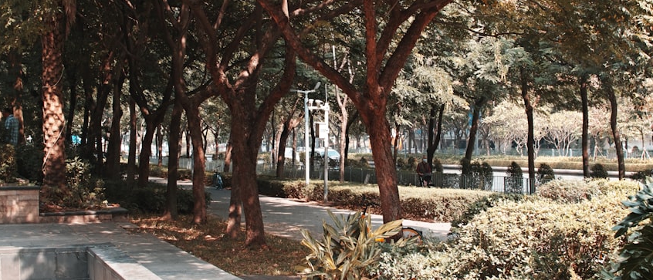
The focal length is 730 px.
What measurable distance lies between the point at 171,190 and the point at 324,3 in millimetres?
7535

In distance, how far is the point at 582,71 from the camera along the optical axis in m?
21.8

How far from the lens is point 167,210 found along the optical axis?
18.4 metres

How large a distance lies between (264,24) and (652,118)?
128 feet

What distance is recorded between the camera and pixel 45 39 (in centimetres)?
1673

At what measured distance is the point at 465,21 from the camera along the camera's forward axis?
1628cm

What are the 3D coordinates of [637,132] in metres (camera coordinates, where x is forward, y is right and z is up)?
(58.39, 25.12, 0.62)

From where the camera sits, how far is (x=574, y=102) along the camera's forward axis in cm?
2859

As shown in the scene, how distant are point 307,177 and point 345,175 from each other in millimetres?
7728

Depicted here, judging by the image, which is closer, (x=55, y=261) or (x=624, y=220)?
(x=624, y=220)

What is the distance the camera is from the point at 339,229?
9.16m

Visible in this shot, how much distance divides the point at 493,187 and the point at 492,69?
5370 mm

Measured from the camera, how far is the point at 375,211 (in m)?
22.0

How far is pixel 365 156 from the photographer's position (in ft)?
251

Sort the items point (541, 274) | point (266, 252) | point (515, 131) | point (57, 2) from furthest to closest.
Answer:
point (515, 131)
point (57, 2)
point (266, 252)
point (541, 274)

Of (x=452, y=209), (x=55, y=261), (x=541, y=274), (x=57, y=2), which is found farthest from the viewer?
(x=452, y=209)

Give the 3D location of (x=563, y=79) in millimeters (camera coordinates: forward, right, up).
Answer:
(24594, 8058, 2044)

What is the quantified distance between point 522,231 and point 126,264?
4476 mm

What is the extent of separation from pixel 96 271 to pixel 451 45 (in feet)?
56.8

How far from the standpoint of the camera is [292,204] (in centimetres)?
2598

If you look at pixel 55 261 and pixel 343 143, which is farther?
pixel 343 143

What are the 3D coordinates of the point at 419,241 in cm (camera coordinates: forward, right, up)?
(1004, 129, -140)

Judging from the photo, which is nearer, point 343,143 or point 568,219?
point 568,219
